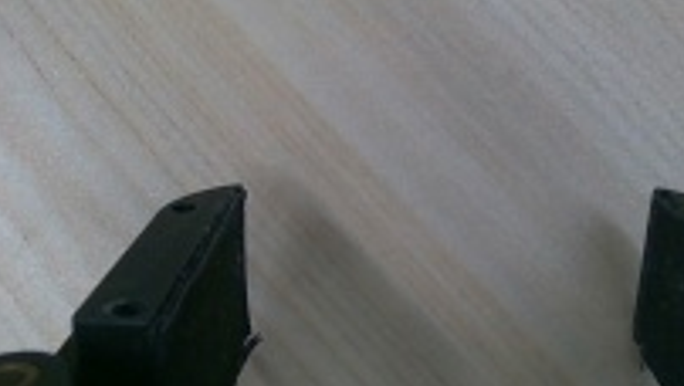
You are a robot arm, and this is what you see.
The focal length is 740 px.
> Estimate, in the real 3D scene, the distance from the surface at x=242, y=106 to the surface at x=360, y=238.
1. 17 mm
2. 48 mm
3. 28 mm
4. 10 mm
3.
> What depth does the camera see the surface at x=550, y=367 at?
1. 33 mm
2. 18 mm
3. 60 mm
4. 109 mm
4.
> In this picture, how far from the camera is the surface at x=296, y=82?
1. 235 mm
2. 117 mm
2.
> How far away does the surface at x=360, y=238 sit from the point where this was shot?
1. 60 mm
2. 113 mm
2.
